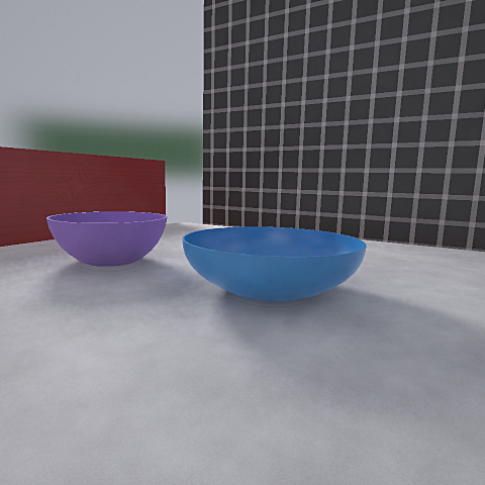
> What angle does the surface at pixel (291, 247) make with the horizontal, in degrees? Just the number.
57
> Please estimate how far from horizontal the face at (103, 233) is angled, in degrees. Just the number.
74
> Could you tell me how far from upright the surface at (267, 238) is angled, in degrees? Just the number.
19
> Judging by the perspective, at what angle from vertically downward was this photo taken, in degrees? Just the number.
80
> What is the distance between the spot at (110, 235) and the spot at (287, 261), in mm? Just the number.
228
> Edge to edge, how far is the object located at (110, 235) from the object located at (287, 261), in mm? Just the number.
70
